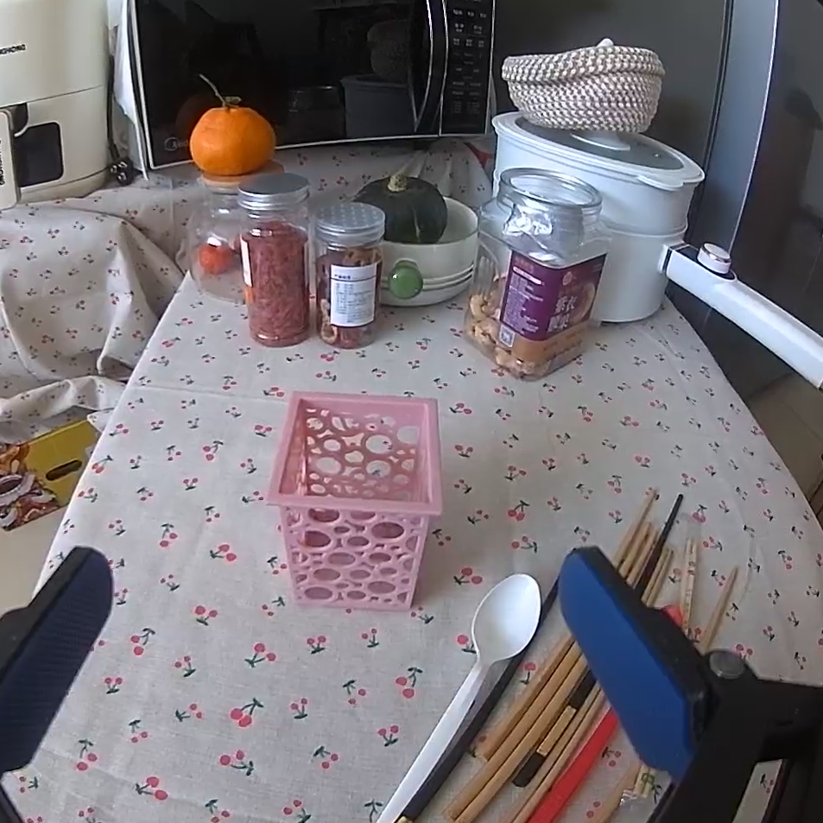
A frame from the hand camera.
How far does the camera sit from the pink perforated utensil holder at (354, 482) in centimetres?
31.3
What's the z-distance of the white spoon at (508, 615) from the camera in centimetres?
27.4
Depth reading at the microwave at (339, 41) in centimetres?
51.2
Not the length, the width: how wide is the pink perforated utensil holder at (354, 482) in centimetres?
7.5
